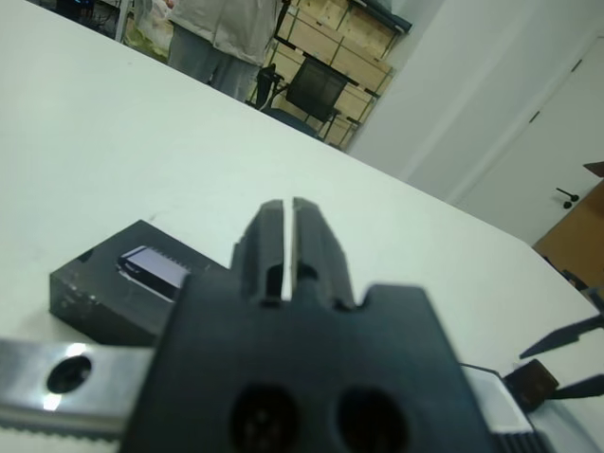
The distance from the camera to the point at (x=211, y=123) is 38.1 cm.
In this photo, of the point at (x=26, y=179) and the point at (x=319, y=48), the one closer to the camera is the point at (x=26, y=179).
Between the point at (x=174, y=247) and the point at (x=270, y=101), the one that comes first in depth is the point at (x=174, y=247).
The point at (x=33, y=297) appears at a camera distance of 11.1 cm.
